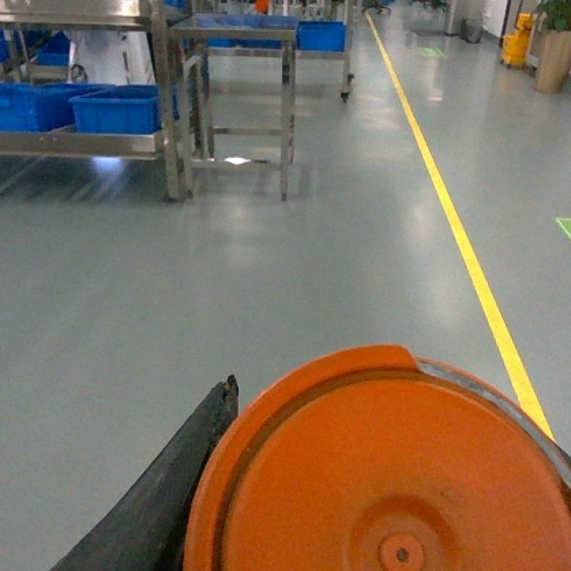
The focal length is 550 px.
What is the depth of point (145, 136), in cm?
238.3
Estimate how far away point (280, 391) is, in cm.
7.1
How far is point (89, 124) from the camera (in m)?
2.39
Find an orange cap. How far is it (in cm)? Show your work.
Position in the image: (391, 481)
Endpoints: (206, 466), (568, 466)
Size in the image = 568 − 206 = 362 px
Actual size ≈ 4.4 cm
Distance from the camera = focal length × actual size / size in the image = 550 × 4.4 / 362 = 6.7 cm
